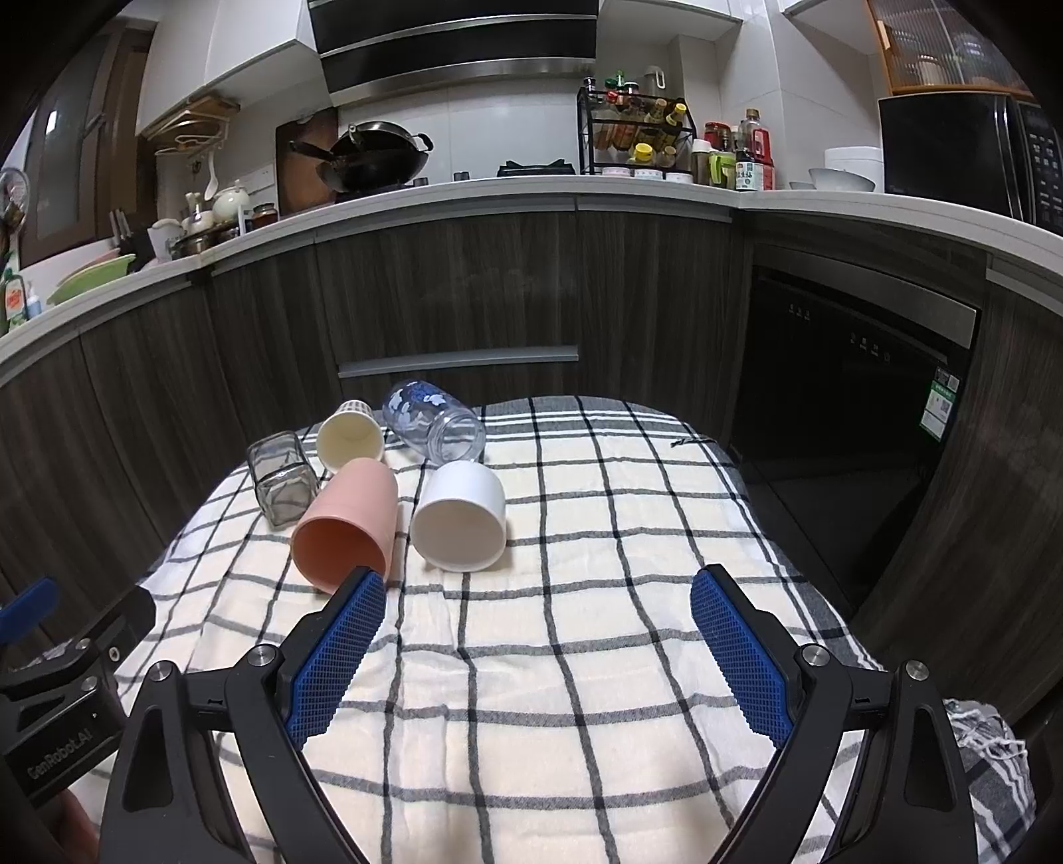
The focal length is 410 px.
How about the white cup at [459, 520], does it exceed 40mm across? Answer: Yep
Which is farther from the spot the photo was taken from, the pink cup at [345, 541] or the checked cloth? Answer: The pink cup
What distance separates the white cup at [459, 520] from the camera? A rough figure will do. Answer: Approx. 268mm
